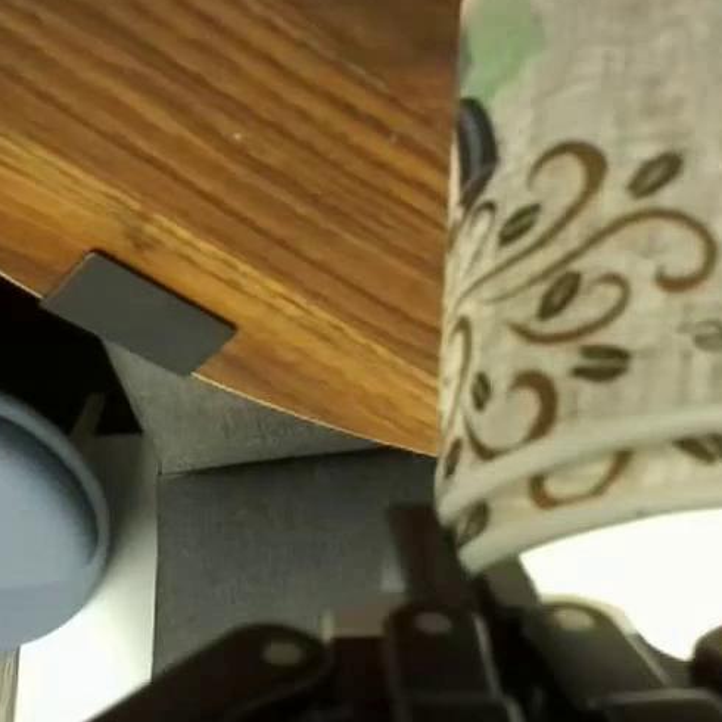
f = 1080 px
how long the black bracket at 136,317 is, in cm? Roughly 5.1 cm at its longest.
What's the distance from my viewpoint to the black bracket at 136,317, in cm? Close to 31.2 cm.
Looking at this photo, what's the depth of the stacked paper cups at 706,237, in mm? Somewhere near 140 mm.
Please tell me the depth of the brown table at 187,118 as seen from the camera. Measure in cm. Its depth is about 26.2 cm.
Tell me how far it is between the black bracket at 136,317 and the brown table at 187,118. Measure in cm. Close to 6.8 cm.
